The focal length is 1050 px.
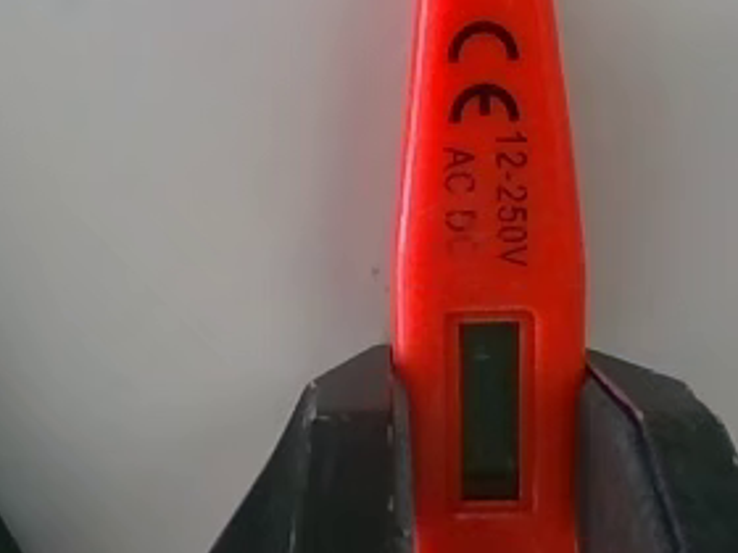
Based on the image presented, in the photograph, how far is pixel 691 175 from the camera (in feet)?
0.324

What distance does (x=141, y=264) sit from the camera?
0.101m

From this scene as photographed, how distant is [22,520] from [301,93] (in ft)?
0.174

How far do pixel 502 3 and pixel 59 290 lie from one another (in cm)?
5.0

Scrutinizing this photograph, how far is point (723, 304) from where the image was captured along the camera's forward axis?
102 millimetres

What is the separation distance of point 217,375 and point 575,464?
36mm

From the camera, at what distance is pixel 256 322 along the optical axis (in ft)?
0.336

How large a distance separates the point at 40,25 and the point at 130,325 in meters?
0.029

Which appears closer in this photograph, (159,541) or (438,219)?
(438,219)

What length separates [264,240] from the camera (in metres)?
0.100

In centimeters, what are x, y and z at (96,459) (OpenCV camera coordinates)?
(-2.8, 1.9, 10.6)

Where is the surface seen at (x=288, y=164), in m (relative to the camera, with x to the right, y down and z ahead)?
(-0.007, -0.010, 0.099)

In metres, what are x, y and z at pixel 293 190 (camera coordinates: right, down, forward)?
(-0.007, -0.008, 0.099)

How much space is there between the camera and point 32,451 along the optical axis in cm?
10.6

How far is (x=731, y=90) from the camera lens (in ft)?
0.315

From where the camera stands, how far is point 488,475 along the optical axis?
0.091 meters

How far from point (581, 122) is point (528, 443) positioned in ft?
0.100

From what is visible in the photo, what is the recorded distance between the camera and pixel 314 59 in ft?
0.315
